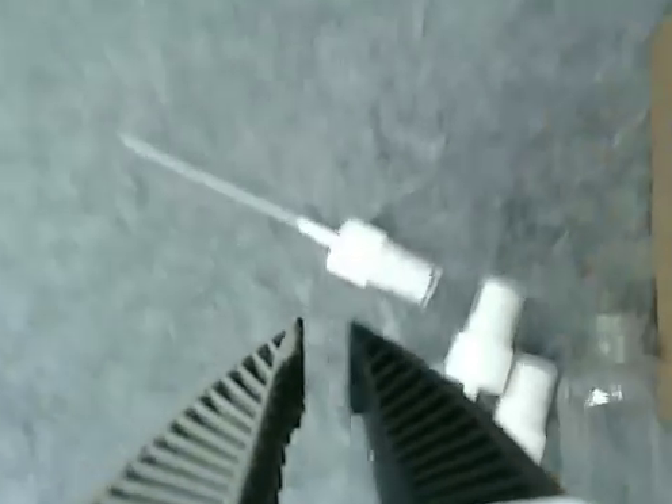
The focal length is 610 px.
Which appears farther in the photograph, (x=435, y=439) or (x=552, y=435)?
(x=552, y=435)

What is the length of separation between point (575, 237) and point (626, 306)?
0.03 m

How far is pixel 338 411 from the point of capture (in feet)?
0.77

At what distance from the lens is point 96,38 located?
0.884 ft

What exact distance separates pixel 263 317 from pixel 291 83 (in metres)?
0.10

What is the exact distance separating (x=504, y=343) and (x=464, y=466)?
14.1 cm

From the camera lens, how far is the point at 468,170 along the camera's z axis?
9.24 inches

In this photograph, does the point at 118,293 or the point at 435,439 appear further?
the point at 118,293

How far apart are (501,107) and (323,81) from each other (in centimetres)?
7.2

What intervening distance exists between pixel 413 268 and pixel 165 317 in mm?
101

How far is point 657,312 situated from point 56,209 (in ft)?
0.80

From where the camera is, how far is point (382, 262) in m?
0.23

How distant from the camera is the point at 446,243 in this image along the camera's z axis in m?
0.23

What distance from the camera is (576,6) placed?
23.5 cm

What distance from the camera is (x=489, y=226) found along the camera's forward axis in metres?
0.23

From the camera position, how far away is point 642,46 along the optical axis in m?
0.23

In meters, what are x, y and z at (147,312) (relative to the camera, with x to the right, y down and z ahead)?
(-0.076, 0.024, 0.251)

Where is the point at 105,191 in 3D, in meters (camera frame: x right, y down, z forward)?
(-0.095, -0.025, 0.260)

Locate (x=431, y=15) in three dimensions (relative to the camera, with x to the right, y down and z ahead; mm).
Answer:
(38, -94, 244)

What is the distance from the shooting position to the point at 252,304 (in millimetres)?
242
